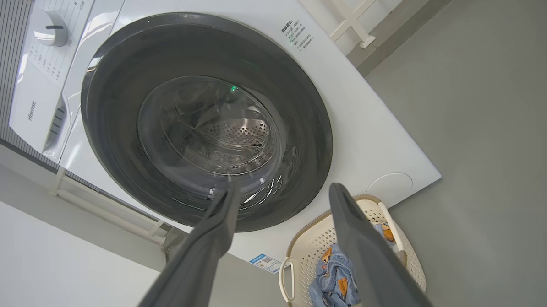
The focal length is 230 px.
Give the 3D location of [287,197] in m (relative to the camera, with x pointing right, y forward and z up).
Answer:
(0.030, 0.491, -0.094)

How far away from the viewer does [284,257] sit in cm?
68.4

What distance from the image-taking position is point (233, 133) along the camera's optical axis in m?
0.495

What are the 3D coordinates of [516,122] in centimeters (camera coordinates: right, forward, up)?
(52.7, 46.7, 6.6)

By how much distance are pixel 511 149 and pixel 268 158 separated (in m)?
0.507

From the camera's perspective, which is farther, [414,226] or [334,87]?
[414,226]

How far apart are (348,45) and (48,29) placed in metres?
1.165

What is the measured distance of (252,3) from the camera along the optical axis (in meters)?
0.318

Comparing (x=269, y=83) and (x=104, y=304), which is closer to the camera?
(x=269, y=83)

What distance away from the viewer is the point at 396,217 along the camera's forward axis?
0.556m

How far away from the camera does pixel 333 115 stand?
0.418 m

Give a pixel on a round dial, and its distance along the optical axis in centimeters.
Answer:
(49,28), 33.9 centimeters

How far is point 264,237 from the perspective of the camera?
2.061 feet

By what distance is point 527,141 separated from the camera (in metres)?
0.430

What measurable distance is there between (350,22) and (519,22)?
623 millimetres

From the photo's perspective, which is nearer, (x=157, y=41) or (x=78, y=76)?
(x=157, y=41)

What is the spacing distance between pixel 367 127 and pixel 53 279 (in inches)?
70.95

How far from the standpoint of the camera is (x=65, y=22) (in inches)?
13.53
